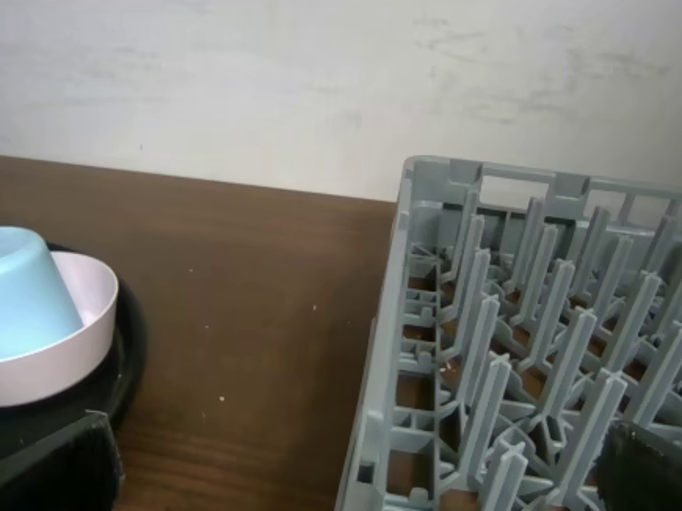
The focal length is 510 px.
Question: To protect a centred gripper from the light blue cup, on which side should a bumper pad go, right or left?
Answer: Left

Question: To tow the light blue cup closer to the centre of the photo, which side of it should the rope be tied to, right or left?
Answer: Right

